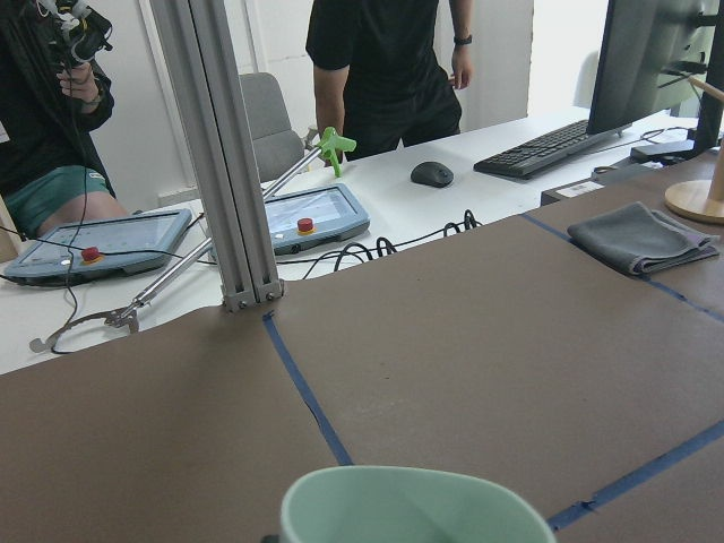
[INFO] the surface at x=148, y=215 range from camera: 1102 mm
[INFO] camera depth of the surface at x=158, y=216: 1090 mm
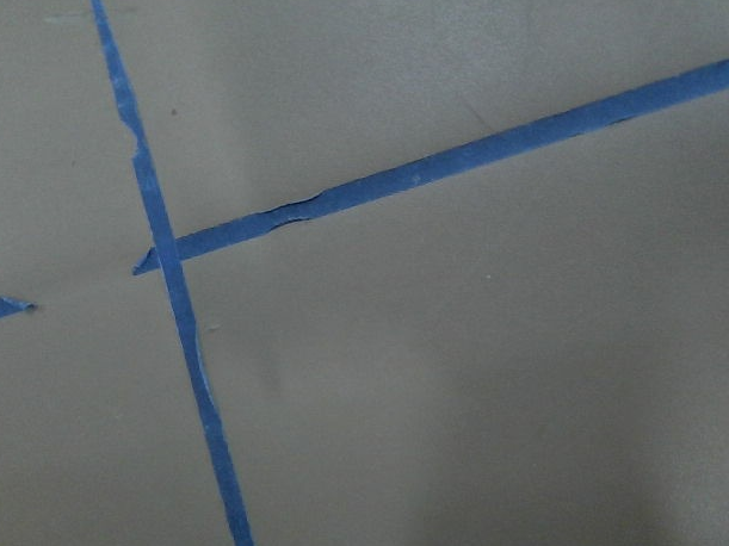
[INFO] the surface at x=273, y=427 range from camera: 236 mm
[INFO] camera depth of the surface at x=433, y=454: 222 mm
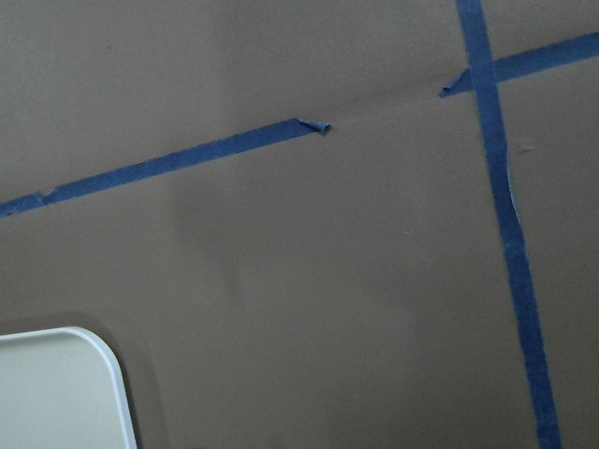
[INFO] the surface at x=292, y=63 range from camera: 224 mm
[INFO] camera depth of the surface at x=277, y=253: 235 mm
